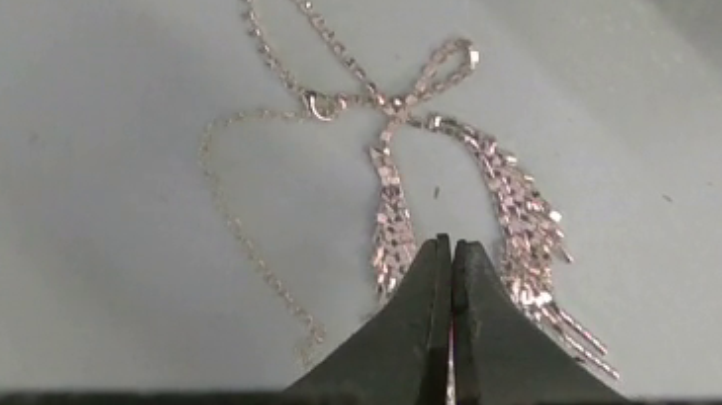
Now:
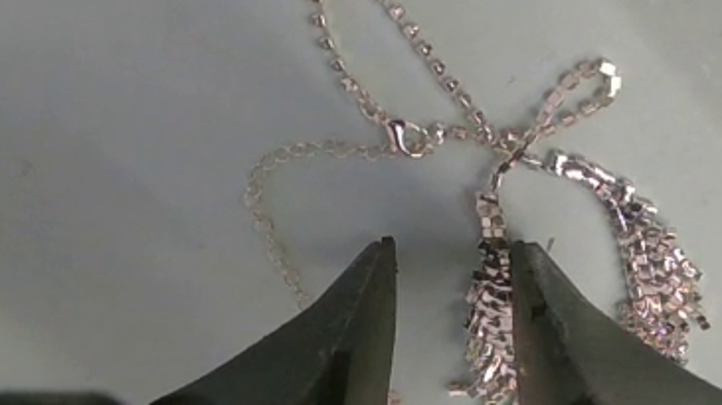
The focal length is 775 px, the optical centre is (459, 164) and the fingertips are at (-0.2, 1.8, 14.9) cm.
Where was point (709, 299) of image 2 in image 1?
[568, 236]
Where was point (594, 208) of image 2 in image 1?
[467, 159]
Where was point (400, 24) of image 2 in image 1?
[309, 16]
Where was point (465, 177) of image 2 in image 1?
[364, 135]
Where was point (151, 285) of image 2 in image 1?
[127, 232]
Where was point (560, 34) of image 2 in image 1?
[430, 21]
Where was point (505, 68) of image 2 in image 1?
[390, 48]
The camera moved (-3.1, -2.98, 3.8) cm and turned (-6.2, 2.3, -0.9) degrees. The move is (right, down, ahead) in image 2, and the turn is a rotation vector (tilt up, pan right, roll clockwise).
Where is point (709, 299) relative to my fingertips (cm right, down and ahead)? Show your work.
Match in image 1: (568, 236)
Lens distortion: small
Without the rotation = (568, 236) rotated by (6.2, -2.3, 0.9) degrees = (536, 153)
Shift in x = 536 − 709 = -173 px
Pixels from centre = 536 − 459 = 77 px
Depth = (focal length × move right − pixels from centre × move ahead) / shift = (775 × (-3.1) − 77 × 3.8) / (-173) = (-2402.5 − 292.6) / (-173) = -2695.1 / (-173) = 15.6 cm
Right of the camera = (x − centre x) × depth / focal length = (709 − 459) × 15.6 / 775 = 5.0 cm
Down from the camera = (y − centre y) × depth / focal length = (299 − 164) × 15.6 / 775 = 2.7 cm
Offset = (right, down, depth) − fingertips = (5.0, 2.7, 15.6) − (-0.2, 1.8, 14.9) = (5.2, 0.9, 0.7) cm
Between the fingers? no
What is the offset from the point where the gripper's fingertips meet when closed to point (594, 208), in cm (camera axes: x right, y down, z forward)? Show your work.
Match in image 1: (467, 159)
Lens distortion: small
Without the rotation = (467, 159) rotated by (6.2, -2.3, 0.9) degrees = (437, 75)
Shift in x = 437 − 594 = -157 px
Pixels from centre = 437 − 459 = -22 px
Depth = (focal length × move right − pixels from centre × move ahead) / shift = (775 × (-3.1) − (-22) × 3.8) / (-157) = (-2402.5 − (-83.6)) / (-157) = -2318.9 / (-157) = 14.8 cm
Right of the camera = (x − centre x) × depth / focal length = (594 − 459) × 14.8 / 775 = 2.6 cm
Down from the camera = (y − centre y) × depth / focal length = (208 − 164) × 14.8 / 775 = 0.8 cm
Offset = (right, down, depth) − fingertips = (2.6, 0.8, 14.8) − (-0.2, 1.8, 14.9) = (2.8, -1.0, -0.1) cm
Between the fingers? maybe
